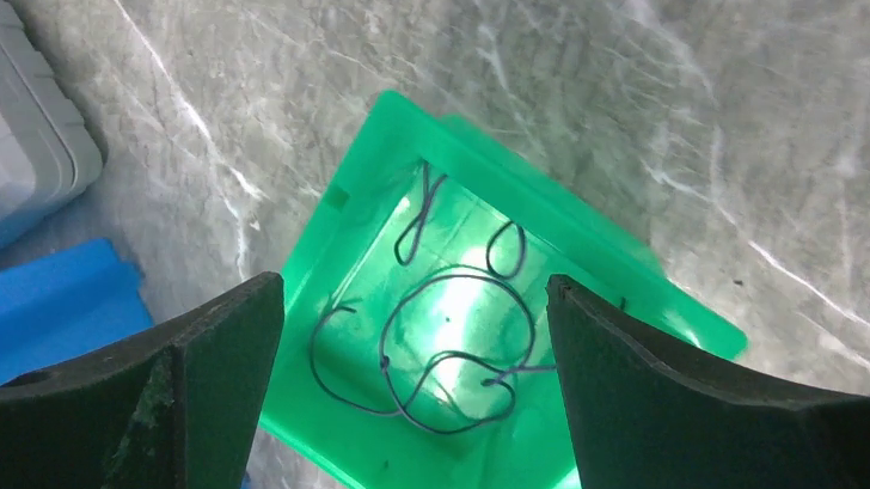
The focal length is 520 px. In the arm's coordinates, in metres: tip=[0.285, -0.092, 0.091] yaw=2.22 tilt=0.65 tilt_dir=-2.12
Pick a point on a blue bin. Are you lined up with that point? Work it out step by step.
Blue bin: pixel (10, 324)
Spot straight below the gripper: (470, 212)
Error right in the image ≈ -0.179 m
Error up in the image ≈ -0.042 m
Image right, in the arm's axes = (cos(yaw), sin(yaw)) = (cos(2.22), sin(2.22)) = (-0.605, 0.797)
Image up, in the arm's axes = (-sin(yaw), cos(yaw)) = (-0.797, -0.605)
Move = error right * image right + error up * image up = -0.179 * (-0.605, 0.797) + (-0.042) * (-0.797, -0.605) = (0.142, -0.117) m
Target = tip + move = (0.285, -0.092) + (0.142, -0.117) = (0.427, -0.209) m
Distance to move = sqrt(0.142^2 + (-0.117)^2) = 0.184 m
Lined up (within 0.02 m)? 0.184 >= 0.02, so no
